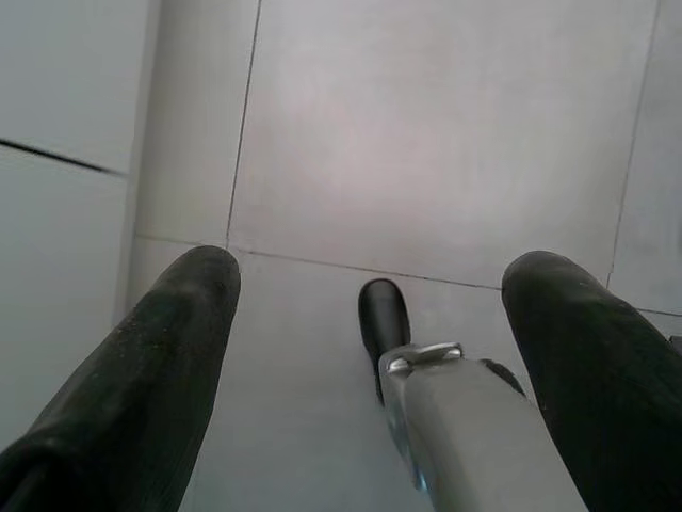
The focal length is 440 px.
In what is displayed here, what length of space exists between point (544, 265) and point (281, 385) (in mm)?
575

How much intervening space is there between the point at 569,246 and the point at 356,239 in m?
0.310

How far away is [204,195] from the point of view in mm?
618

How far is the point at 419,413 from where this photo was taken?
0.820 feet

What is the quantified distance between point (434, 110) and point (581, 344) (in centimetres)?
59.6

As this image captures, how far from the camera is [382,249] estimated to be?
2.044 feet

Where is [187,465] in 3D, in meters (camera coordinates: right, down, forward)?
(-0.026, 0.035, 0.072)

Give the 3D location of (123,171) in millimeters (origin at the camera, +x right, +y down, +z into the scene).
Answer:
(-270, -102, 528)

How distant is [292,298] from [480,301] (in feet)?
0.887

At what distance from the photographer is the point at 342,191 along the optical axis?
62.1 cm

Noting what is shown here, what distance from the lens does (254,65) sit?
61.4 cm

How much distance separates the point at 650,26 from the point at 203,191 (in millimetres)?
682

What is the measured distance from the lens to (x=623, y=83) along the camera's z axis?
0.623m

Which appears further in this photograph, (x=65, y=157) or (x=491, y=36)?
(x=491, y=36)

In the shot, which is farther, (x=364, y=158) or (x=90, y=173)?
(x=364, y=158)

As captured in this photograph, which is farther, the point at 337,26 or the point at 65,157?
the point at 337,26

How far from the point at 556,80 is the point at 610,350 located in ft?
2.192

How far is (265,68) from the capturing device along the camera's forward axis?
24.20 inches

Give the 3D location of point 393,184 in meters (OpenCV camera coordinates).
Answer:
(0.070, -0.101, 0.621)

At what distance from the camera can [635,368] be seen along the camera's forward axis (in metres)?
0.063

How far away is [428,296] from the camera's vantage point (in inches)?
24.64
